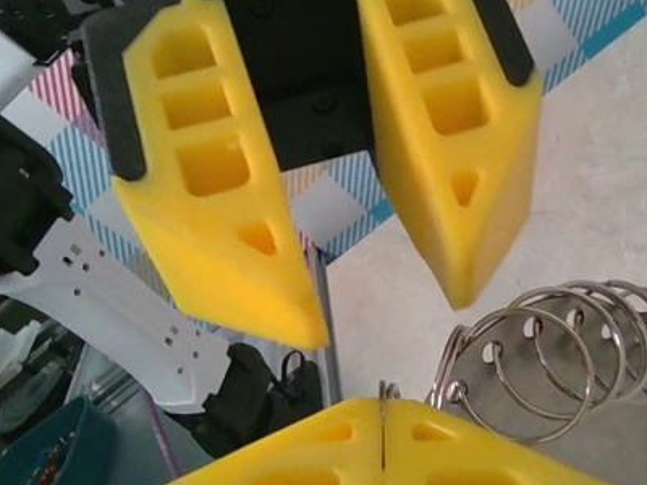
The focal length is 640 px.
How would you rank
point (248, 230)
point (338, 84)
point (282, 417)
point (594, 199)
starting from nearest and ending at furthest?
point (248, 230), point (338, 84), point (594, 199), point (282, 417)

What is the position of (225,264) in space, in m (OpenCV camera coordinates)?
(-0.015, 0.003, 0.099)

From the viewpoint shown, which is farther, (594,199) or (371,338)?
(371,338)

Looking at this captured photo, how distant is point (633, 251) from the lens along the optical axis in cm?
50.3

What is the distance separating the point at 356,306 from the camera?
2.402 ft

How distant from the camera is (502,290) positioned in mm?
584

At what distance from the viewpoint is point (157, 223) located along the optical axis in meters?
0.102

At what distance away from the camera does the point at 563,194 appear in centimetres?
59.9

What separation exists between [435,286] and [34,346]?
1081 millimetres

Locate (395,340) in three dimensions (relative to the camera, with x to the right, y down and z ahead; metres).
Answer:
(0.074, 0.098, 0.648)

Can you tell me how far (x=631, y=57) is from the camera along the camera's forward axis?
0.648m

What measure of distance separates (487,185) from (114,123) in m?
0.064

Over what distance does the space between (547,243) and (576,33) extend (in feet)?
1.074

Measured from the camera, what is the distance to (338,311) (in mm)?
752

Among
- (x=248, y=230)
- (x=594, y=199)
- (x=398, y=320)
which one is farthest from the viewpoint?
(x=398, y=320)

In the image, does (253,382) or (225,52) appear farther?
(253,382)

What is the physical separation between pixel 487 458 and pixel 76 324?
45.7cm

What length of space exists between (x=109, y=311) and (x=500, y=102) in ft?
1.405

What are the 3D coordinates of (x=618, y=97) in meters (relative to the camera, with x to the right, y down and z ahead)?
(0.305, -0.149, 0.626)

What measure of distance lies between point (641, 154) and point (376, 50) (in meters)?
0.526

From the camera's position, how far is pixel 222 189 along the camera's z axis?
11.3 centimetres

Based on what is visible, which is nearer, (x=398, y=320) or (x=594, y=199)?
(x=594, y=199)

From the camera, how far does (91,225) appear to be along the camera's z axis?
81.0cm
